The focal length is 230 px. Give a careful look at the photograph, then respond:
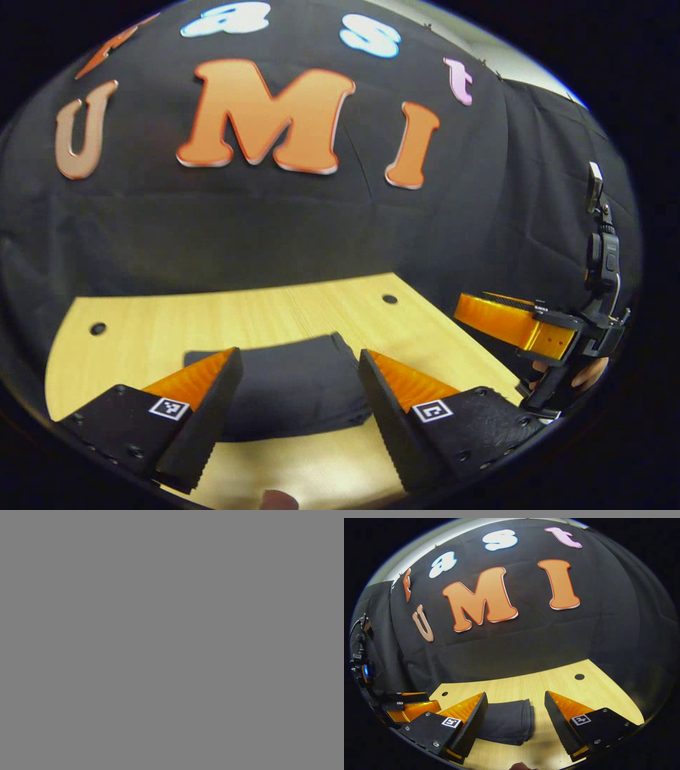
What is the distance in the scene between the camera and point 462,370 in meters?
0.522

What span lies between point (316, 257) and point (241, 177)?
331 millimetres

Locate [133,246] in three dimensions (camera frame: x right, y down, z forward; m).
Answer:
(-0.515, -0.029, 0.395)

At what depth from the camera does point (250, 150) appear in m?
0.410

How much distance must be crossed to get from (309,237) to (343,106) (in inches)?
15.83

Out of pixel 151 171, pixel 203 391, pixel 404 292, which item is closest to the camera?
pixel 203 391

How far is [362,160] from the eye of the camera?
531mm

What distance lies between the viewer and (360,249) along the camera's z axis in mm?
691

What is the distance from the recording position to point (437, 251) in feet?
2.519

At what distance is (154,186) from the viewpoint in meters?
0.354

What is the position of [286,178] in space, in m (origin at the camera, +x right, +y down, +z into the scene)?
(-0.118, -0.205, 0.491)

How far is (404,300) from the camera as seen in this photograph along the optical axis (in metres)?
0.819

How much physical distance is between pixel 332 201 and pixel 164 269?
19.69 inches

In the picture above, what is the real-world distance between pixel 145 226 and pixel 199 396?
1.755 feet

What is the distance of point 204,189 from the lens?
0.420m

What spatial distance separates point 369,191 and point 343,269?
11.35 inches

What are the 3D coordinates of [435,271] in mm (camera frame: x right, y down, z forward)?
(376, 70, 824)

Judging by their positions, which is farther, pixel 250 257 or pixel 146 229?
pixel 250 257

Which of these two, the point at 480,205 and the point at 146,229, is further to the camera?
the point at 480,205

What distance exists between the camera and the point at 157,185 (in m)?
0.354

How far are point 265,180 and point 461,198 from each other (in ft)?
1.999

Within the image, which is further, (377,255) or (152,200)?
(377,255)

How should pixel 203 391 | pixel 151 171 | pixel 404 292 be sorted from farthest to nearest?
1. pixel 404 292
2. pixel 151 171
3. pixel 203 391
